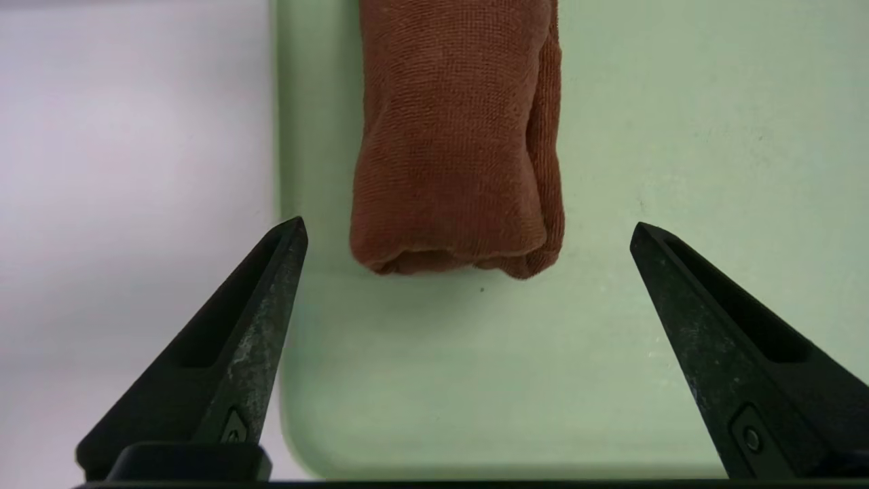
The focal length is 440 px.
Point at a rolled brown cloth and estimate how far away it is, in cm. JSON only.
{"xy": [458, 136], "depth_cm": 13.1}
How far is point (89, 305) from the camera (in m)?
0.207
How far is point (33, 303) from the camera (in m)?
0.208
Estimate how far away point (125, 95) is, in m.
0.205
